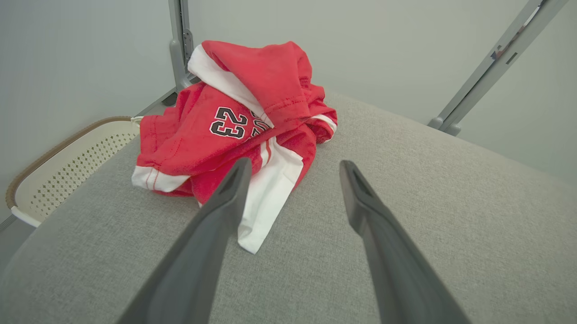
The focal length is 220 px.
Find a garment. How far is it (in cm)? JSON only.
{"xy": [261, 76], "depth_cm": 19.7}
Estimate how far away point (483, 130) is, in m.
0.740
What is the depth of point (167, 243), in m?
0.197
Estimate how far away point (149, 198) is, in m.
0.222
